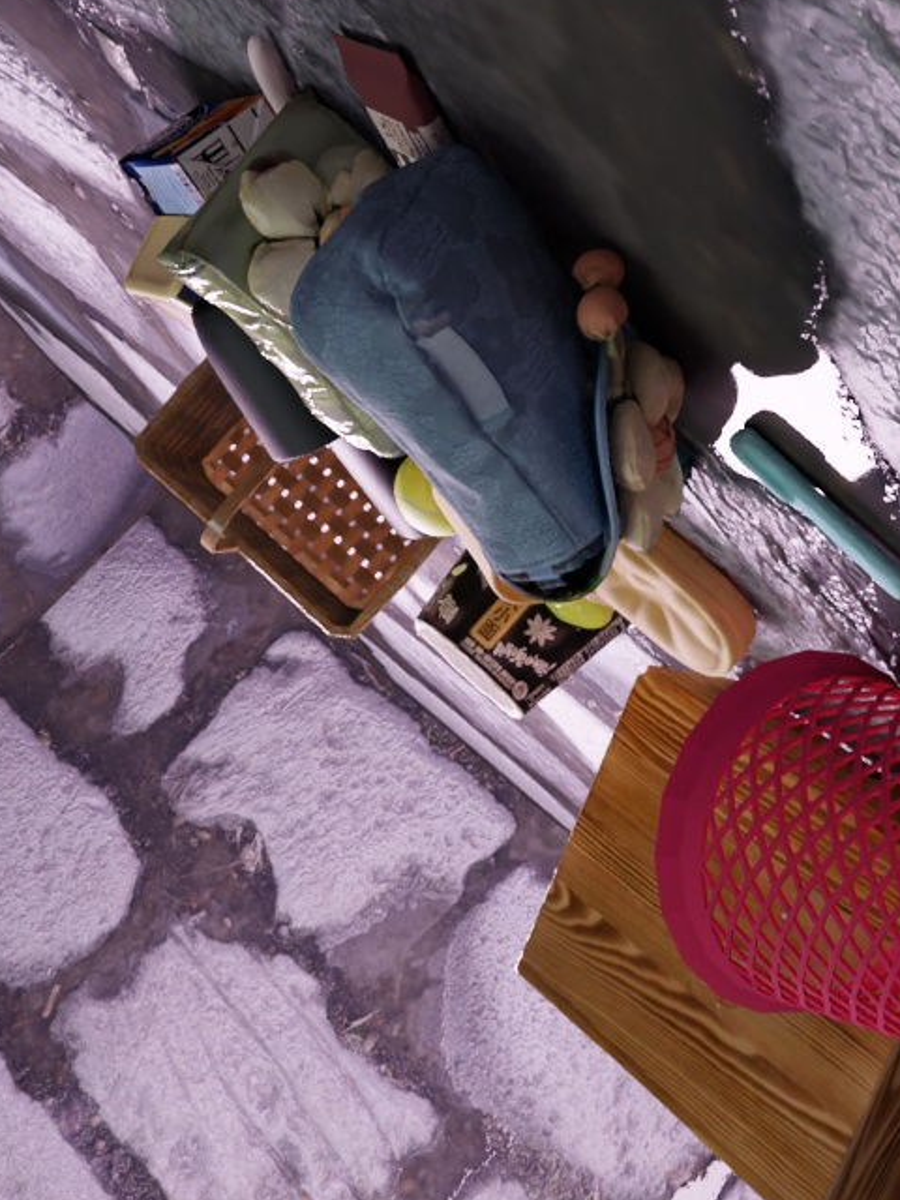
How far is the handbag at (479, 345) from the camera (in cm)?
73.2
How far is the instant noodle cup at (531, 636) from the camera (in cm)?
122.7
